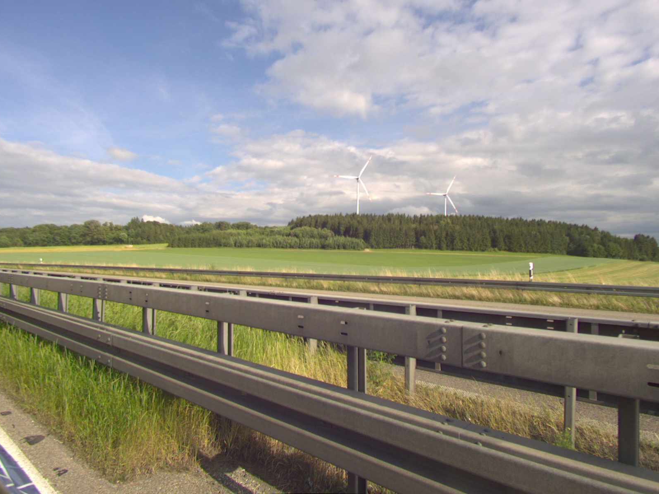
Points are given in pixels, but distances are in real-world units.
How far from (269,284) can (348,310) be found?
35.8ft

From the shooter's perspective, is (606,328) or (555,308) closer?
(606,328)

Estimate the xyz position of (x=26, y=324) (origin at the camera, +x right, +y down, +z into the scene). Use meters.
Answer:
(-4.10, 1.01, 5.44)

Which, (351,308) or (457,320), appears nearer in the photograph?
(457,320)

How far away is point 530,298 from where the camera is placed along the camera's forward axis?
14.2m

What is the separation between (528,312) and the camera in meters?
11.7

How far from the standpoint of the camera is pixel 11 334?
5975mm

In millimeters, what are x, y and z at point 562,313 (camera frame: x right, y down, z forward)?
(6347, 1768, 11409)

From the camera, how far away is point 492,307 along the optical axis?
12.7m

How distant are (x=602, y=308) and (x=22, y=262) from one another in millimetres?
69932

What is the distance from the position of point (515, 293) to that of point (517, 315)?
402 centimetres

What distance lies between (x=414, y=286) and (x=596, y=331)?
29.9 feet

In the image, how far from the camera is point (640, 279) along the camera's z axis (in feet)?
44.4

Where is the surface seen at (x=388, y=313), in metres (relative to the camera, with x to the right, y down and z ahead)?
(1.66, 1.83, 11.72)

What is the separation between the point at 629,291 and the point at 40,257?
57998 millimetres

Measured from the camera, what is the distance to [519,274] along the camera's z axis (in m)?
16.1

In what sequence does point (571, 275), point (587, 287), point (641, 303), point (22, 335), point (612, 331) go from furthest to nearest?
point (571, 275), point (587, 287), point (641, 303), point (612, 331), point (22, 335)

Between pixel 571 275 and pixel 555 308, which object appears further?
pixel 571 275

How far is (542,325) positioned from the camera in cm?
968

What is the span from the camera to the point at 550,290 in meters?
14.1

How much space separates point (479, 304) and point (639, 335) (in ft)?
18.0

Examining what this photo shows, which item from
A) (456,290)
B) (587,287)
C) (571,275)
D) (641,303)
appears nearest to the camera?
(641,303)

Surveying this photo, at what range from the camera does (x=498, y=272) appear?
15.9m
